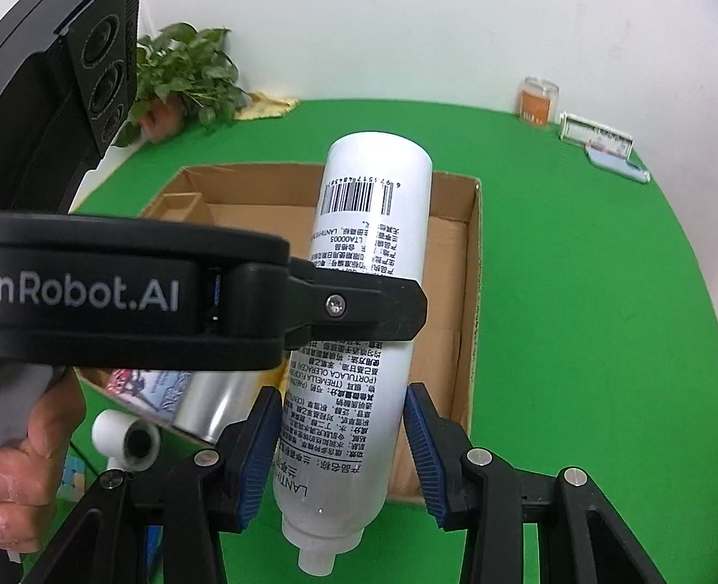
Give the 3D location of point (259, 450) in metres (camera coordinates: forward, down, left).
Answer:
(0.083, 0.044, 0.027)

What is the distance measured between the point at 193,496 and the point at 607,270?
19.00 inches

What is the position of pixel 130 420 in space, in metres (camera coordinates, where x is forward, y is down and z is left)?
(0.252, 0.123, 0.219)

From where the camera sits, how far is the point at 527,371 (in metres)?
0.307

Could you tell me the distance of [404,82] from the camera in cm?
65.4

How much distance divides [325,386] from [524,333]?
0.981 feet

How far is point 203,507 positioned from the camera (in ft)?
0.186

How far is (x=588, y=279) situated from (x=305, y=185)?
37.2cm

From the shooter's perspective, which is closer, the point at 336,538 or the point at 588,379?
the point at 336,538

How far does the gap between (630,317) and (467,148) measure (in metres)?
0.387

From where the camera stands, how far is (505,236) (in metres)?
0.414

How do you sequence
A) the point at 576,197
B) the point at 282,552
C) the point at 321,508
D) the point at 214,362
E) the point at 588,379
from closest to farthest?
the point at 214,362
the point at 321,508
the point at 282,552
the point at 588,379
the point at 576,197

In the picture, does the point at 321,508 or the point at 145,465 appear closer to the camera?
the point at 321,508

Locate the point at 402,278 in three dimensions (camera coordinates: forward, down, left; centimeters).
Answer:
(10.0, -0.4, -1.3)

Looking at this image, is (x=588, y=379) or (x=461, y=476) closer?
(x=461, y=476)

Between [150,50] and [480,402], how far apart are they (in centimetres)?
98.8

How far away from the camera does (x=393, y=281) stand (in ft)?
0.320

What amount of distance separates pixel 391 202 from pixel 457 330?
212mm

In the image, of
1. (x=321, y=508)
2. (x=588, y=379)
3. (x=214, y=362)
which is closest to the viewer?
(x=214, y=362)

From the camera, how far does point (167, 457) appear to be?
27.0 centimetres

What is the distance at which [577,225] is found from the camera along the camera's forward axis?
0.412 meters

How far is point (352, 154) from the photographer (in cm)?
11.3

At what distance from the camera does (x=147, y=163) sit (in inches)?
27.01
